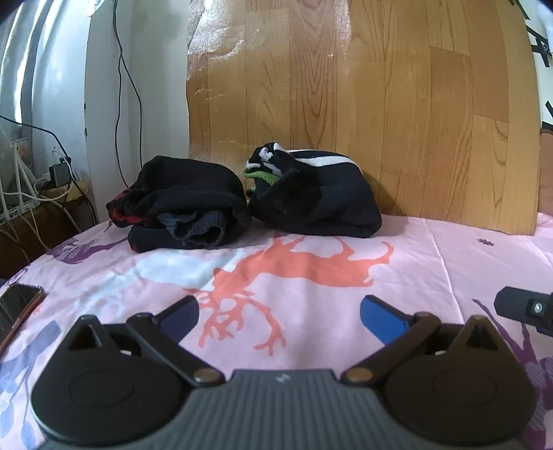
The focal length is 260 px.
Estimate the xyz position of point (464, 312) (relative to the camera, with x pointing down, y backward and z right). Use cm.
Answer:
(6.7, -18.9, 16.9)

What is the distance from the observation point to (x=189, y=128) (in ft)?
1.59

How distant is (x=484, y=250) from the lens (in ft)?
0.97

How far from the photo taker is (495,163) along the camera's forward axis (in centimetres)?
34.1

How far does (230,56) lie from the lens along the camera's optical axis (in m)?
0.41

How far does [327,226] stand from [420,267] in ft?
0.42

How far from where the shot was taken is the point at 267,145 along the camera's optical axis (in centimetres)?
37.1

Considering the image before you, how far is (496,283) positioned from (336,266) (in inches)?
7.93

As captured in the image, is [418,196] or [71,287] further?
[418,196]

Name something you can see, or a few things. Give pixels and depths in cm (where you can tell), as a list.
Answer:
- phone (17,308)
- power strip (52,180)
- pink bed sheet (432,263): 27.0 cm
- wooden headboard panel (380,104): 38.3 cm

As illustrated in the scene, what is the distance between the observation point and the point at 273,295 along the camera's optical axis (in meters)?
0.22

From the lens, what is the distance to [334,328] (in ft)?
0.61

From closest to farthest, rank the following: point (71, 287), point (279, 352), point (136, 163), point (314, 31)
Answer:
point (279, 352) < point (71, 287) < point (314, 31) < point (136, 163)

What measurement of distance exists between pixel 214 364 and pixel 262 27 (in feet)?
1.74

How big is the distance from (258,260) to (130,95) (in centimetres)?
54.0

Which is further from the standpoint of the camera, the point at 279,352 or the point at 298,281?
the point at 298,281

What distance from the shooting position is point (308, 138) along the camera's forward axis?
0.45 m

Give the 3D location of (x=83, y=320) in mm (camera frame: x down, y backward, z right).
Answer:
(31, -73, -75)
